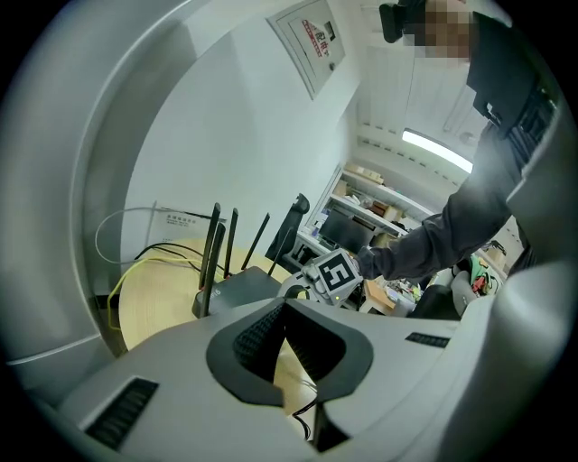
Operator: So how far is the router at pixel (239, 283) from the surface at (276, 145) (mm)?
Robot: 640
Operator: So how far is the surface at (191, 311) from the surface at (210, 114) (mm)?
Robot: 558
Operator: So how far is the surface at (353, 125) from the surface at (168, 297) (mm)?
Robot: 2900
